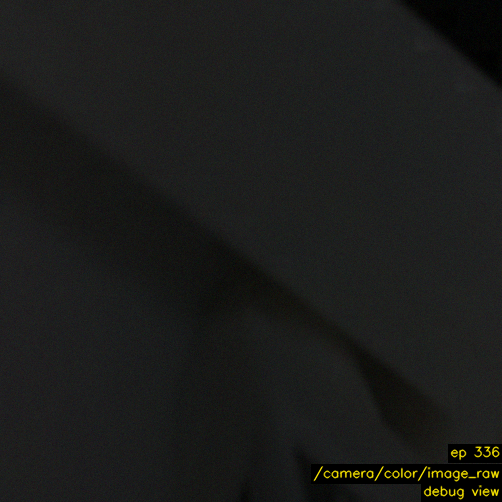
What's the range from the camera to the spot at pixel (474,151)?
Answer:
11.4 cm.
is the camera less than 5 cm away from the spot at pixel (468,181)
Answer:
No.
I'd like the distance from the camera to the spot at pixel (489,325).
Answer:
11.8 cm.
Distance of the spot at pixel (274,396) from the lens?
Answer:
9.6 cm.
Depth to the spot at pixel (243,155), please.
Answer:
11.2 cm.
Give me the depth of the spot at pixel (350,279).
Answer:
11.5 cm.
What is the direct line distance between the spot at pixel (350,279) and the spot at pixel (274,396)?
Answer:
2.4 cm.
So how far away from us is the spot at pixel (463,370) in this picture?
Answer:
11.8 cm.
